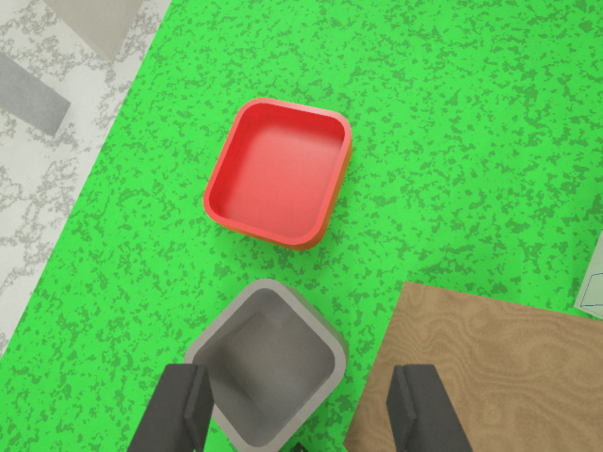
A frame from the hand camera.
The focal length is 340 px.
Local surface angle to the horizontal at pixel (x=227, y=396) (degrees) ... 90
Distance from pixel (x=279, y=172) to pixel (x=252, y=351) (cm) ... 16.5
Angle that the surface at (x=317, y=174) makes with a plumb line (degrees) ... 90
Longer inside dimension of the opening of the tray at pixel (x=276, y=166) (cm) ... 11.8
